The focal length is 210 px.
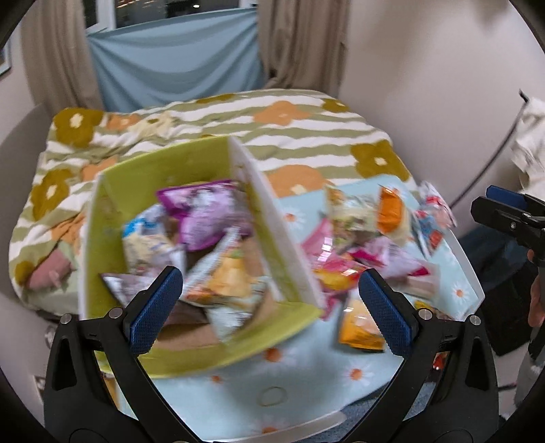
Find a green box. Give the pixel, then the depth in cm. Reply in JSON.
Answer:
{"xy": [112, 191], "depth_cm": 28.0}

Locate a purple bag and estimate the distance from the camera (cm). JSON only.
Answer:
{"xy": [208, 211], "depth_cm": 27.4}

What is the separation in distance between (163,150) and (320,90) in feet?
4.654

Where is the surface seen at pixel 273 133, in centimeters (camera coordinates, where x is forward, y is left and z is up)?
(83.0, -0.7, 32.2)

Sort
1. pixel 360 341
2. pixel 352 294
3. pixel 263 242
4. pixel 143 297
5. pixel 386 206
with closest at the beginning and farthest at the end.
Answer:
pixel 143 297 < pixel 360 341 < pixel 352 294 < pixel 263 242 < pixel 386 206

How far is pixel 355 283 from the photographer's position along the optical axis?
0.233 m

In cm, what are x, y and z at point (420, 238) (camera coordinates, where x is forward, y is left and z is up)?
(34.3, -30.0, -5.5)

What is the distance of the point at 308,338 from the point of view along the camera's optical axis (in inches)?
10.25

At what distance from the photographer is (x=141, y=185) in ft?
1.019

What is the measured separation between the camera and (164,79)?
3.505 ft

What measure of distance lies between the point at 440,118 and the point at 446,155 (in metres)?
0.175

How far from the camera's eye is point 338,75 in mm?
1211

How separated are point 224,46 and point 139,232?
1396mm

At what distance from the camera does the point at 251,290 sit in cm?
23.5

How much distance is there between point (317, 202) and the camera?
41.0 cm

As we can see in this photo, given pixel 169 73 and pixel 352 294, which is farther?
pixel 169 73

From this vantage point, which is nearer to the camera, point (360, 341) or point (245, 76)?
point (360, 341)

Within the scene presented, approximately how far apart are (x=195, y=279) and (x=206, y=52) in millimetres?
1447

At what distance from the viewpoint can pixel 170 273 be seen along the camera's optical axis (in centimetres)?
9.1
